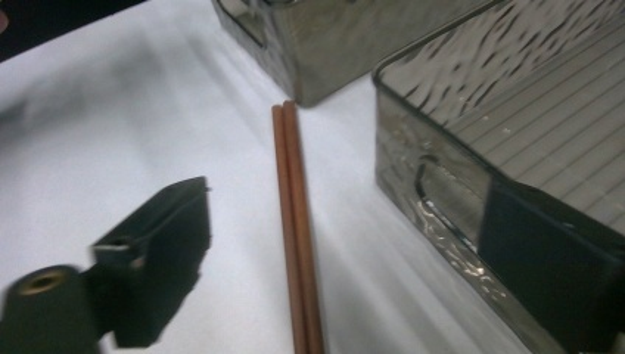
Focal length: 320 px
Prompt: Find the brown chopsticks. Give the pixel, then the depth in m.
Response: [291, 183], 0.19 meters

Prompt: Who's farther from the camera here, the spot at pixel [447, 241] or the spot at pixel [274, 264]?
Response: The spot at pixel [274, 264]

